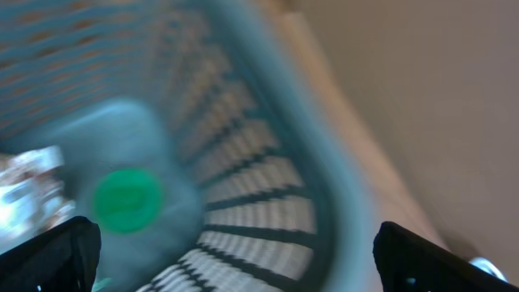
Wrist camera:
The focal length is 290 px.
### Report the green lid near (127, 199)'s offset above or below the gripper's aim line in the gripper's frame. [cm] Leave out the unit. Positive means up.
-17.1

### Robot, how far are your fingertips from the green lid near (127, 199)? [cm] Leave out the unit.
31.5

